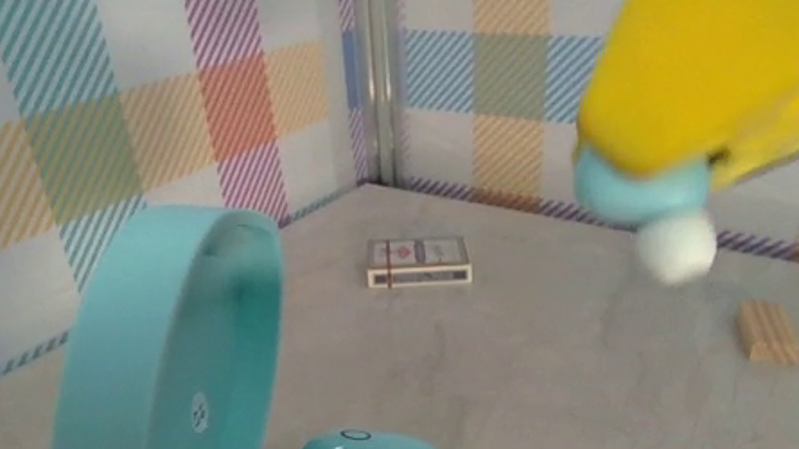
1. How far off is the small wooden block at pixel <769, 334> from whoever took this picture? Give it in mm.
About 484 millimetres.
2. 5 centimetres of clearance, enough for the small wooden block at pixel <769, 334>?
Yes.
